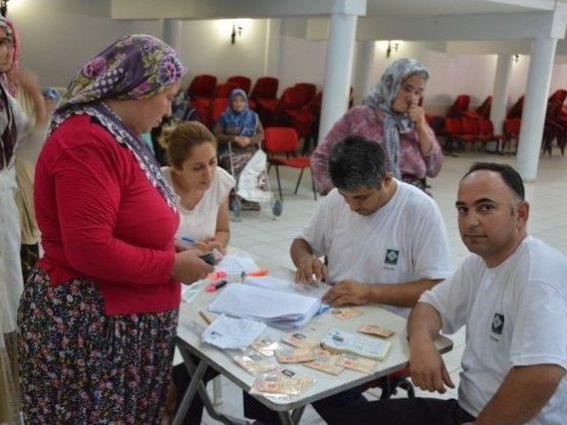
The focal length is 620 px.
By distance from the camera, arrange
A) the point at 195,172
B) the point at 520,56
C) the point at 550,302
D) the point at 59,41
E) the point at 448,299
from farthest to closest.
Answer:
the point at 520,56, the point at 59,41, the point at 195,172, the point at 448,299, the point at 550,302

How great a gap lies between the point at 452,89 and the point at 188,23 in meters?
7.20

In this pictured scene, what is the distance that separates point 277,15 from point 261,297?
7.04 meters

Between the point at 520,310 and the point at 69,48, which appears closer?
the point at 520,310

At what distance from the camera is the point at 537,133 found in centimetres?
985

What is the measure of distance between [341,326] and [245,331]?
31 cm

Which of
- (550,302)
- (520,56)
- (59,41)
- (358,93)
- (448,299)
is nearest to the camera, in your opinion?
(550,302)

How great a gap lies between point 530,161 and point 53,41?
826cm

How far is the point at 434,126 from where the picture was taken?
14.3 m

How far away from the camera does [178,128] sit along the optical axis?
2.64m

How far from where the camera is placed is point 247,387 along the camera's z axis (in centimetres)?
156

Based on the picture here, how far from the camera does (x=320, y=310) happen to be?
2057mm

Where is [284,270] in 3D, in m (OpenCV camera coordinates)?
(0.00, 0.23, 2.51)

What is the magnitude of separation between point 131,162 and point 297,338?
2.34 ft

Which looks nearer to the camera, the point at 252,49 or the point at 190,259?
the point at 190,259

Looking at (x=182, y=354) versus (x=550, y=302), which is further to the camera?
(x=182, y=354)

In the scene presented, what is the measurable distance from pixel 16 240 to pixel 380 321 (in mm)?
1341

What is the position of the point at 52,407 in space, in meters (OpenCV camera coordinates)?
(-0.63, 0.53, 1.69)

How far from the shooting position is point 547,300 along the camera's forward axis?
1.56 m

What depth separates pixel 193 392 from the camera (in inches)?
78.9

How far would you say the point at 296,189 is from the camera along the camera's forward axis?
27.1ft

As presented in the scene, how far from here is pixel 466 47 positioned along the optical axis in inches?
562

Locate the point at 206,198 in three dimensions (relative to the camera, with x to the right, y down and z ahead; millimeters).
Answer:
(-338, -61, 2740)
